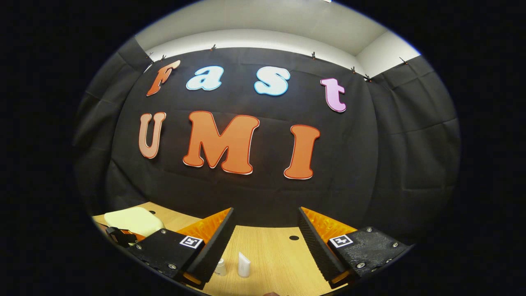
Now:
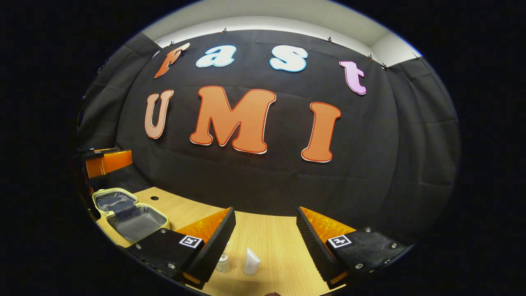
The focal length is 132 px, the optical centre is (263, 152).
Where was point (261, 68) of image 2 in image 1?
[246, 93]
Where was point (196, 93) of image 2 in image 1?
[187, 117]
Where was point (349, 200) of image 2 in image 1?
[332, 210]
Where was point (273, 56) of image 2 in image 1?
[257, 80]
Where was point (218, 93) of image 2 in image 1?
[207, 119]
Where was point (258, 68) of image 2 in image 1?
[243, 92]
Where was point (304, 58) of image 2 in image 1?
[286, 80]
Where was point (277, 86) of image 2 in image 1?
[261, 110]
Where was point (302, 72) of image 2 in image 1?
[284, 95]
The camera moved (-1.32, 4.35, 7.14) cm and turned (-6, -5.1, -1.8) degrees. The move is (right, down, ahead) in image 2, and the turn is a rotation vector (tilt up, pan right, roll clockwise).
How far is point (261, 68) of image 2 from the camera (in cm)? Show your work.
Match in image 1: (246, 93)
Lens distortion: too large to triangulate
Depth by eye ≈ 51.7 cm
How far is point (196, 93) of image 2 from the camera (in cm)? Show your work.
Match in image 1: (187, 117)
Lens distortion: too large to triangulate
Depth by eye ≈ 53.3 cm
